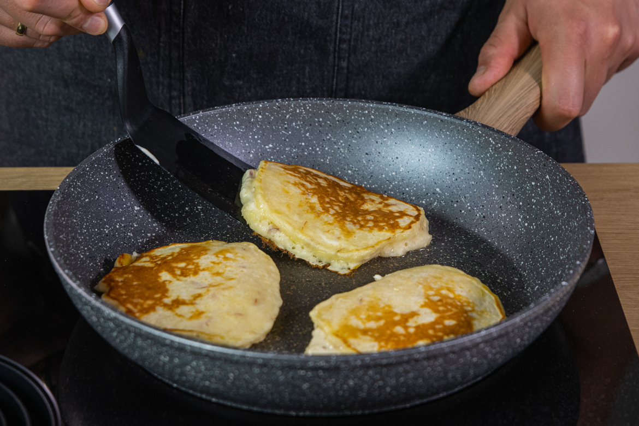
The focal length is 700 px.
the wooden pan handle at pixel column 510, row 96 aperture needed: 1.2 inches
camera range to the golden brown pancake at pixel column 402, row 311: 12.5 inches
